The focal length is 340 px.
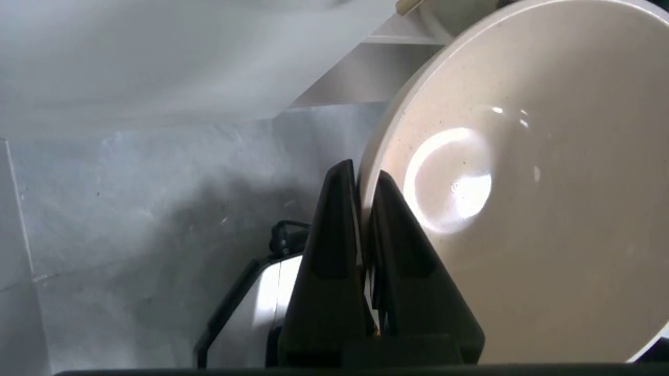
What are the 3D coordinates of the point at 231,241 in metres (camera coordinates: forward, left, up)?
(0.711, 0.212, -0.106)

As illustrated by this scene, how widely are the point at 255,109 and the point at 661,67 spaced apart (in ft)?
1.59

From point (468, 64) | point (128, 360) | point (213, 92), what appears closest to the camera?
point (468, 64)

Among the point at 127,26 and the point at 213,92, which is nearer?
the point at 127,26

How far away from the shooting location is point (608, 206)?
150 millimetres

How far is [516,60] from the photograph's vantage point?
132mm

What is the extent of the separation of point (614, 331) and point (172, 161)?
2.216 feet

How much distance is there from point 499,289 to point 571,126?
81 millimetres

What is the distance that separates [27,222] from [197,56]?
0.51m

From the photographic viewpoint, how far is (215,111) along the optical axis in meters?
0.49

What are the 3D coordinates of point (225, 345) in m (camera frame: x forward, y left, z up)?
(0.490, 0.156, -0.224)

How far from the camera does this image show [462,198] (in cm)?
16.8

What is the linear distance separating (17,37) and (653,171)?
1.119 feet

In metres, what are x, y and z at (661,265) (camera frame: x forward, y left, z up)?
(0.136, -0.134, -0.031)

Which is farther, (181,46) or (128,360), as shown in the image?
(128,360)

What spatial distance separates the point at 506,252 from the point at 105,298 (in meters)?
0.70

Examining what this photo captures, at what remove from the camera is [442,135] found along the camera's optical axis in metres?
0.16

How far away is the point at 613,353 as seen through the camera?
13.5 cm

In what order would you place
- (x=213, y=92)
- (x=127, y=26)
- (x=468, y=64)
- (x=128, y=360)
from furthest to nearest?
(x=128, y=360), (x=213, y=92), (x=127, y=26), (x=468, y=64)

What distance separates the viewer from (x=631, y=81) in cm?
12.7

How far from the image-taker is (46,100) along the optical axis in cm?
31.8

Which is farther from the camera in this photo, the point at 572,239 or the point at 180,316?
the point at 180,316

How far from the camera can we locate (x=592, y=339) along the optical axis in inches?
5.54
